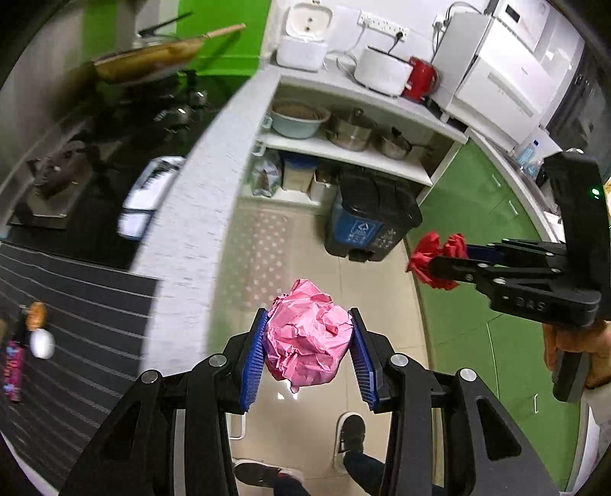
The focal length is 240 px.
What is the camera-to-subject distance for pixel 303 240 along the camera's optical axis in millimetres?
1263

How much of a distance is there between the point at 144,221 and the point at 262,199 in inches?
42.33

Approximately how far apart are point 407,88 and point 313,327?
1.162 meters

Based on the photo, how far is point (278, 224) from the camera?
1280 mm

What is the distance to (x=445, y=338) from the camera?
3.058 feet

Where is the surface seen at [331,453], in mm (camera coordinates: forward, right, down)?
(712, 96, 796)

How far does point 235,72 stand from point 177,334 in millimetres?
834

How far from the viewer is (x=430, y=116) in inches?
32.17

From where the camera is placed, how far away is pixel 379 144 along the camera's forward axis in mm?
1126

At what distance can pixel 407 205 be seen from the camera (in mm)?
1026

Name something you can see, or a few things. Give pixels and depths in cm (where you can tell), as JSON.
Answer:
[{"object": "bench", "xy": [198, 213], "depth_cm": 25.0}, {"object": "floor", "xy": [385, 305], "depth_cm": 115.1}, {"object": "patterned wrapper", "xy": [13, 364]}, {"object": "brown cap", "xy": [36, 314]}, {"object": "white cap", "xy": [41, 343]}, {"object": "striped mat", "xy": [68, 316]}]

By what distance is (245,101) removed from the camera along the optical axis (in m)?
0.449

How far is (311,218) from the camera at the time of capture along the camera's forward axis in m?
1.362

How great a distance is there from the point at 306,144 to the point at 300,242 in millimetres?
513

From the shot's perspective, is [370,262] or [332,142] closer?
[332,142]

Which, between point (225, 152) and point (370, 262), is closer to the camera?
point (225, 152)

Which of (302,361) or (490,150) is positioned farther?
(490,150)

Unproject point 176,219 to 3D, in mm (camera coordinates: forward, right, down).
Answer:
(238, -150, -44)
